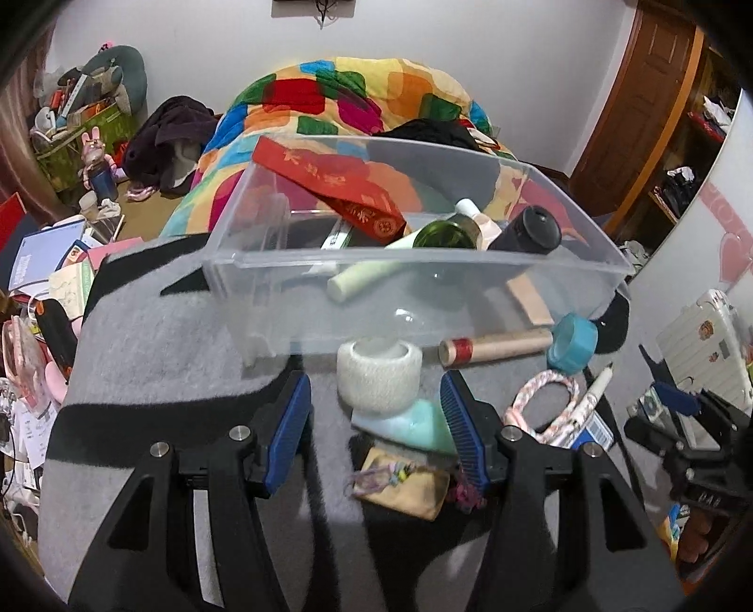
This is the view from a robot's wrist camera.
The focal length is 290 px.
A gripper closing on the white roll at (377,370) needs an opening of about 0.037 meters.
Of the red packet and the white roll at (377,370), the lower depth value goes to the white roll.
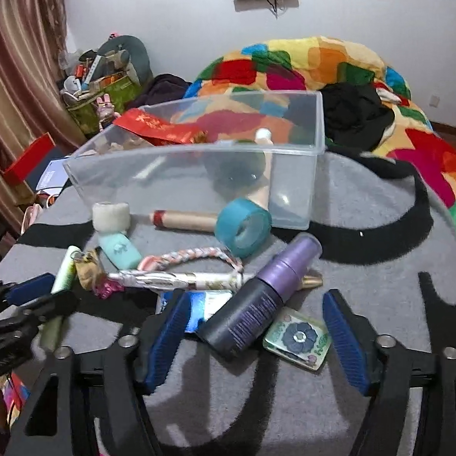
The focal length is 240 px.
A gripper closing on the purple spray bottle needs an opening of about 0.022 meters.
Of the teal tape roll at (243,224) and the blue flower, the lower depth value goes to the blue flower.
